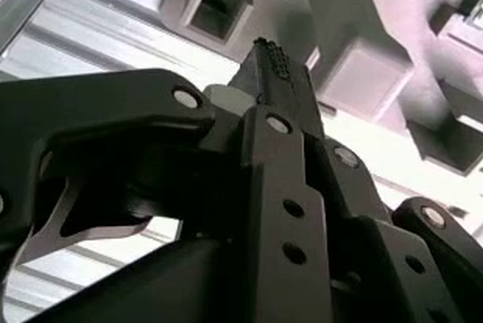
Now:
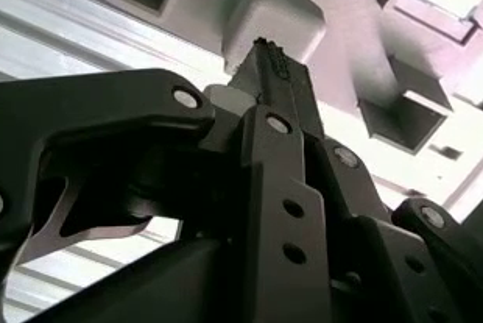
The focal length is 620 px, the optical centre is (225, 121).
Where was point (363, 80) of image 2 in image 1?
[412, 102]
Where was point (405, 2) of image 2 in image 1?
[460, 29]
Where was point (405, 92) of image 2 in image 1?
[459, 116]
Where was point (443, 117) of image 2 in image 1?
out of view
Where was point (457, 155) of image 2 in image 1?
out of view
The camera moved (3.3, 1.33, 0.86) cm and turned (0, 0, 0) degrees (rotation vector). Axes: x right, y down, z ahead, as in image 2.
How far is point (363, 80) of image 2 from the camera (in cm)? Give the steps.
Same point in image 1: (412, 102)
Lens distortion: small
With the camera's turn undone = (412, 102) rotated by (0, 0, 0) degrees = (412, 102)
Parallax in x = 412 - 363 = 49 px
Pixels from centre = 412 - 225 = 187 px
Depth = (focal length * move right - pixels from centre * move ahead) / parallax = (620 * 3.3 - 187 * 0.86) / 49 = (2046 - 160.82) / 49 = 1885.18 / 49 = 38.5 cm
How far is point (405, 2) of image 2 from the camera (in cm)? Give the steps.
Same point in image 1: (460, 29)
Lens distortion: small
With the camera's turn undone = (460, 29) rotated by (0, 0, 0) degrees = (460, 29)
Parallax in x = 460 - 405 = 55 px
Pixels from centre = 460 - 225 = 235 px
Depth = (focal length * move right - pixels from centre * move ahead) / parallax = (620 * 3.3 - 235 * 0.86) / 55 = (2046 - 202.1) / 55 = 1843.9 / 55 = 33.5 cm
